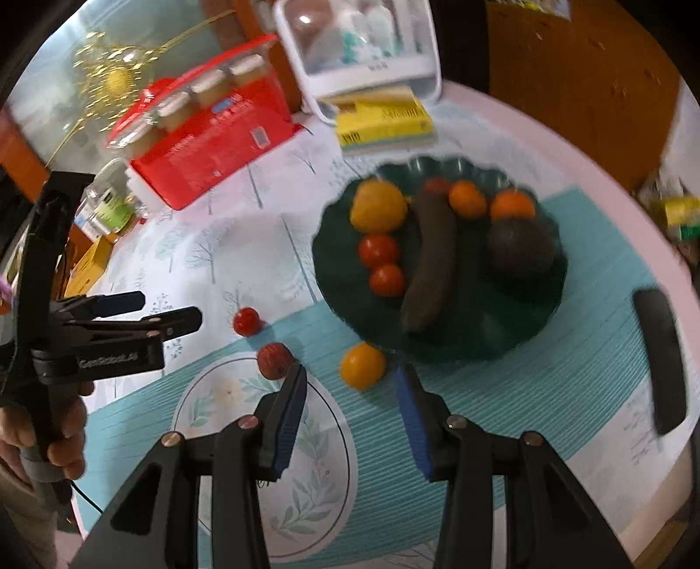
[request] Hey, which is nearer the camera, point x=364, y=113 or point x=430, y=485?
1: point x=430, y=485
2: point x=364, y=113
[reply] 1
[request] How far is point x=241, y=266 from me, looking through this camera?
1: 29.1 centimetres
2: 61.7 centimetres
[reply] 1
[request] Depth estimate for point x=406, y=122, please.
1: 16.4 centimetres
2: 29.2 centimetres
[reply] 2
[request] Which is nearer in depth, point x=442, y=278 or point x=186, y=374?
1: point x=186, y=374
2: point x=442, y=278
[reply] 2
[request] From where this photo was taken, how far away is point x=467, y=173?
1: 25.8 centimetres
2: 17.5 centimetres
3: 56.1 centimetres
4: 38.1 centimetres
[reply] 1
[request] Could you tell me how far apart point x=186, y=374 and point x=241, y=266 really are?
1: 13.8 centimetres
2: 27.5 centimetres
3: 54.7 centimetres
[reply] 1
